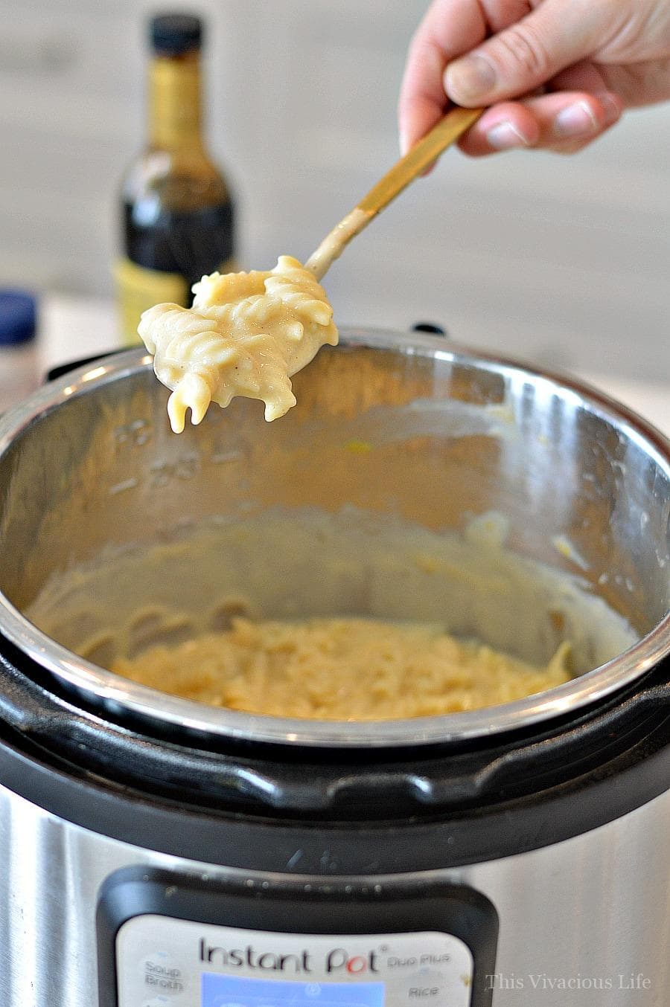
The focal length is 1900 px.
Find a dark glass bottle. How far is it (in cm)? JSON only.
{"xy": [173, 187], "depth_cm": 103.8}
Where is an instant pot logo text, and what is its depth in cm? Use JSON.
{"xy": [289, 960], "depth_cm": 62.6}
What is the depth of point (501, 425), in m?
0.819
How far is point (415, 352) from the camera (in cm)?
81.1
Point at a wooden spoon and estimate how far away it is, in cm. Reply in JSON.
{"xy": [392, 187], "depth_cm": 77.5}
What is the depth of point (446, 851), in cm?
61.7
